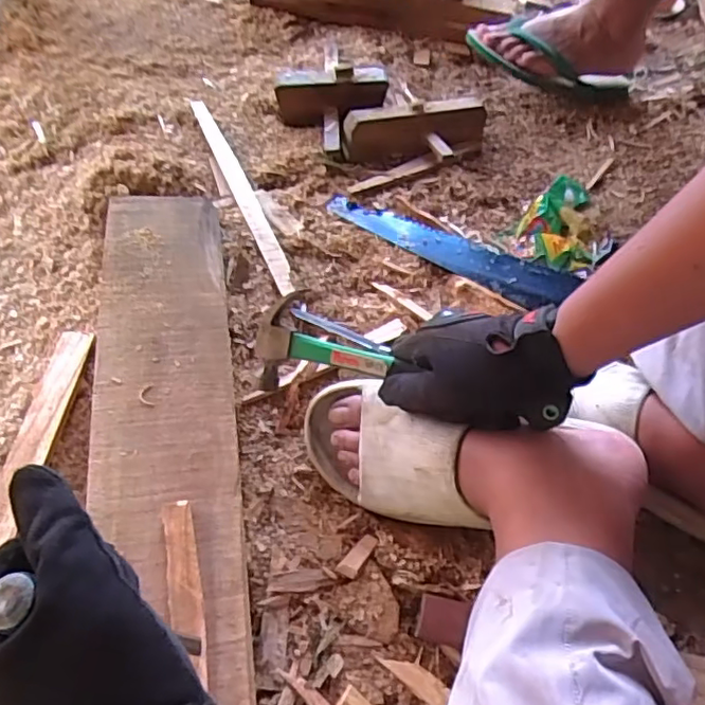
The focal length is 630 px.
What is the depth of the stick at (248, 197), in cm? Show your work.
Endpoints: (197, 101), (291, 293)
Real size ≈ 26.2 cm
Size in pixels = √((291 - 197)² + (293 - 101)²) = 214 px
Distance from the camera = focal length · real size / size in pixels = 630 · 26.2 / 214 = 77.1 cm
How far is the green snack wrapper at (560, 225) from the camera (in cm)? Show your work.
Endpoints: (535, 198), (600, 264)
Real size ≈ 11.4 cm
Size in pixels = √((600 - 535)² + (264 - 198)²) = 93 px
Distance from the camera = focal length · real size / size in pixels = 630 · 11.4 / 93 = 77.2 cm
